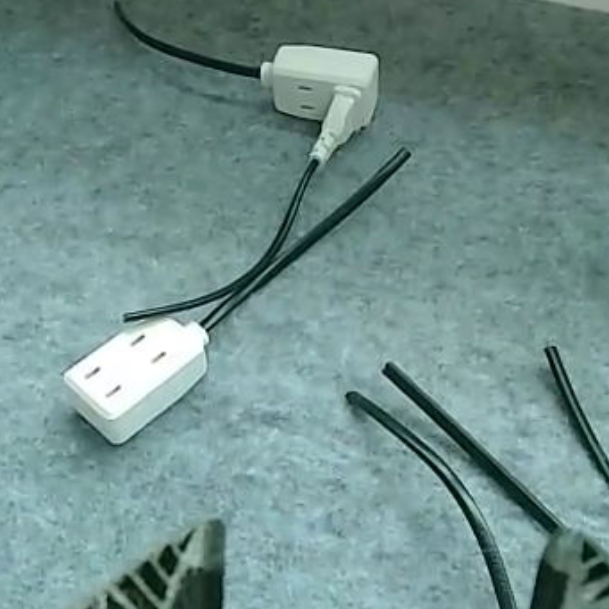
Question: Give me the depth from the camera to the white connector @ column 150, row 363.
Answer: around 301mm

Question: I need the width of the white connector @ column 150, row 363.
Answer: around 34mm

